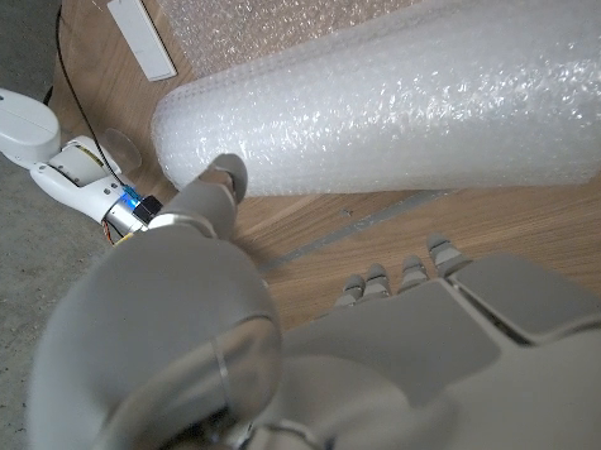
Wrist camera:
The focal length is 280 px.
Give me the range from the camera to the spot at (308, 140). The spot at (308, 140) has a depth from the camera of 24.9cm.
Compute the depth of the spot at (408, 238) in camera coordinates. In this image, the depth of the spot at (408, 238) is roughly 41.9cm.
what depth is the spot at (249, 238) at The spot at (249, 238) lies at roughly 59.6cm from the camera.
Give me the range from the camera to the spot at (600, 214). Measured from the camera, the spot at (600, 214) is 28.4cm away.
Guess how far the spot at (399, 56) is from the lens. The camera sees the spot at (399, 56) at a depth of 20.0cm.
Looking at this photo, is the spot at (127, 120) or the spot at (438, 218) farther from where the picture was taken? For the spot at (127, 120) versus the spot at (438, 218), the deeper object is the spot at (127, 120).
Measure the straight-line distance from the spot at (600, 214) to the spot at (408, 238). The vector from the spot at (600, 214) to the spot at (408, 238) has a length of 21.6cm.
